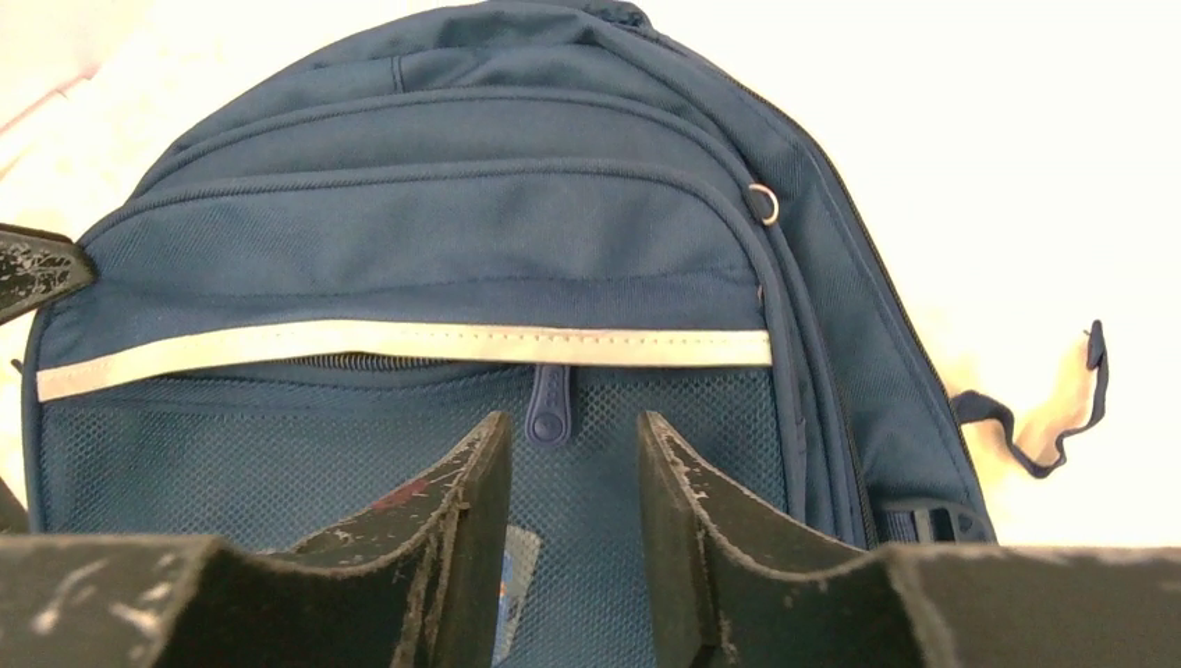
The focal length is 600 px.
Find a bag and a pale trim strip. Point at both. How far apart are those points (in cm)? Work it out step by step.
Bag: at (497, 216), depth ≈ 16.8 cm
Pale trim strip: at (670, 348), depth ≈ 16.5 cm
Gap across the image ≈ 6.0 cm
Depth gap = 16.8 - 16.5 = 0.3 cm
Total distance = √(gap across the image² + depth gap²) = √(6.0² + 0.3²) = 6.0 cm
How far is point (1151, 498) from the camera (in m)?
0.243
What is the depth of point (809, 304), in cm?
19.1
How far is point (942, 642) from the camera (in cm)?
3.0
